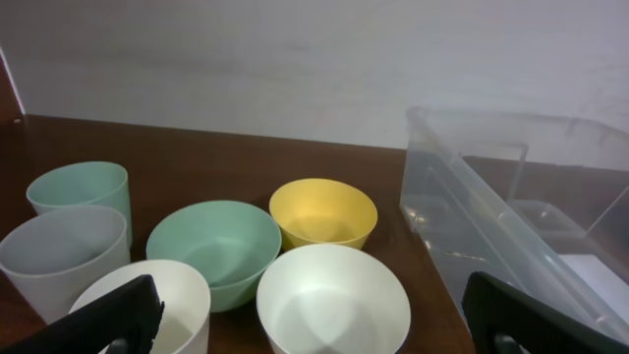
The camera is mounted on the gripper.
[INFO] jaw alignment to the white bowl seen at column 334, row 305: right 0.7 inches, then down 6.2 inches
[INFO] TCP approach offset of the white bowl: 5.4 inches
